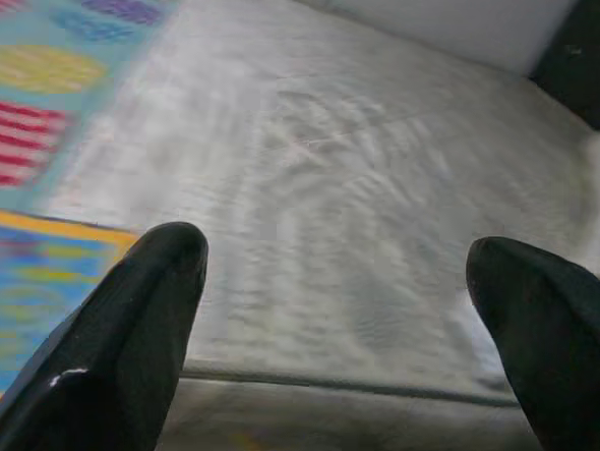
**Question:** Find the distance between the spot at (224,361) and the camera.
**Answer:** 11.1 in.

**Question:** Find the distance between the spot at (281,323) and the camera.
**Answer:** 12.7 in.

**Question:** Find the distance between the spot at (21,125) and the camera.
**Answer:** 16.3 in.

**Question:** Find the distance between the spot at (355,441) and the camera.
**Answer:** 11.7 in.

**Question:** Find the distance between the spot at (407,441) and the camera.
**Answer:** 12.1 in.

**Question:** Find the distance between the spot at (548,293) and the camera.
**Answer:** 2.8 in.

